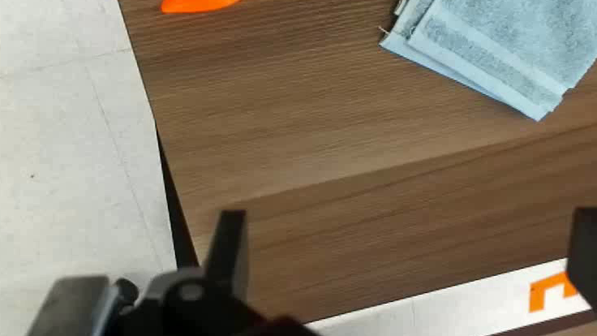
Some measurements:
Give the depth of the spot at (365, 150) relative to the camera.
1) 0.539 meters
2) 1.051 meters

1

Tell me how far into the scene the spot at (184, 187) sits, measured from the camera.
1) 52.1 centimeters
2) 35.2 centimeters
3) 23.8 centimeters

1

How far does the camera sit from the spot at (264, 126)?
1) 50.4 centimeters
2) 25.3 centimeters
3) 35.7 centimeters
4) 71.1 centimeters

1

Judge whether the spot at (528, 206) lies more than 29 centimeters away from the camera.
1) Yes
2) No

1

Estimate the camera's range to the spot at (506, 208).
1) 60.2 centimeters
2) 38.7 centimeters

1

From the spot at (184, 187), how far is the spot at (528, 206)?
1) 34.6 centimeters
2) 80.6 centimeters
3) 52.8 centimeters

1

